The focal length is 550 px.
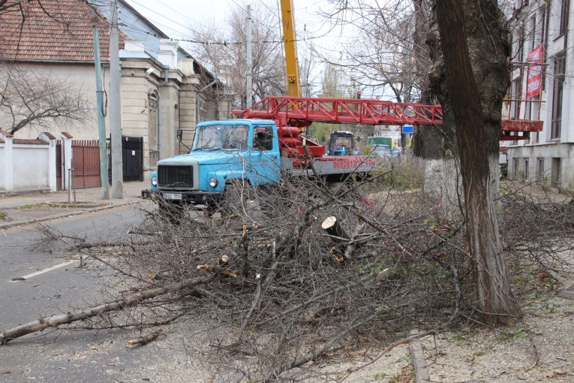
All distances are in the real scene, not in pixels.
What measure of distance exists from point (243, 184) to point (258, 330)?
7.65 ft

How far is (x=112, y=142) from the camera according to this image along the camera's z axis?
19844mm

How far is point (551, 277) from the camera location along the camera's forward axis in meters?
6.47

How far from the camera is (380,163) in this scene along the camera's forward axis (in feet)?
43.8

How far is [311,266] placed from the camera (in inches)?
221

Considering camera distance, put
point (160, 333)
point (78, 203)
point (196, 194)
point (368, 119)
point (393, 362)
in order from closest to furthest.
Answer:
point (393, 362) → point (160, 333) → point (196, 194) → point (368, 119) → point (78, 203)

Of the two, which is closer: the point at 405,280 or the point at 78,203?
the point at 405,280

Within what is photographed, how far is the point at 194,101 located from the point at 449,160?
1198 inches

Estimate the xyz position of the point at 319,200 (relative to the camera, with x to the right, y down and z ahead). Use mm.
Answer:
(346, 93, 5910)

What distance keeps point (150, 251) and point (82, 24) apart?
2457 cm

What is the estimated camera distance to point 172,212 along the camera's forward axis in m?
9.45

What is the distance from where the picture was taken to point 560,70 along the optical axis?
67.6ft

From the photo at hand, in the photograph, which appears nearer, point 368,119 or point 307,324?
point 307,324

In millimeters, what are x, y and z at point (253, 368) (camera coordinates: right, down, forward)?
(-285, 1491, 4648)

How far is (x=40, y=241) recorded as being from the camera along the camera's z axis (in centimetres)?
962

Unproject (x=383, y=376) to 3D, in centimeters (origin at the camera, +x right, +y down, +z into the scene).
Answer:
(76, 145, 433)

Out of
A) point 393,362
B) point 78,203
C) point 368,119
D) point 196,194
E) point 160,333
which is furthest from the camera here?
point 78,203

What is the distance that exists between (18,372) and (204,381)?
158 centimetres

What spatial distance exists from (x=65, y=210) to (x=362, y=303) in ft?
44.2

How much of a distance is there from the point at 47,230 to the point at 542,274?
654cm

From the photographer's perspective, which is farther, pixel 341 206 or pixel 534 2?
pixel 534 2

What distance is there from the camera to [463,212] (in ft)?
17.8

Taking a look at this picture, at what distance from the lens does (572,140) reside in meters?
19.8
